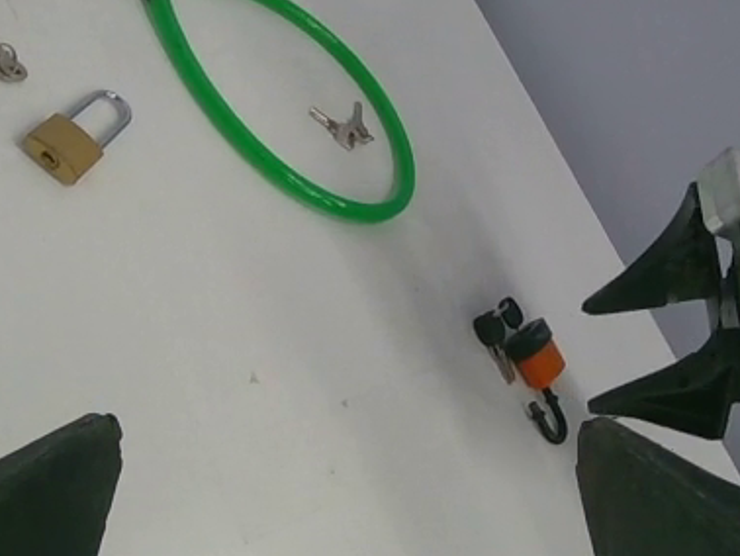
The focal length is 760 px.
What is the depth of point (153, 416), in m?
0.348
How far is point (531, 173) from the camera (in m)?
0.752
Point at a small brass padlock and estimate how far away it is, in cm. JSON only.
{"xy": [59, 147], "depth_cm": 36.7}
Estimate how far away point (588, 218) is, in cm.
80.2
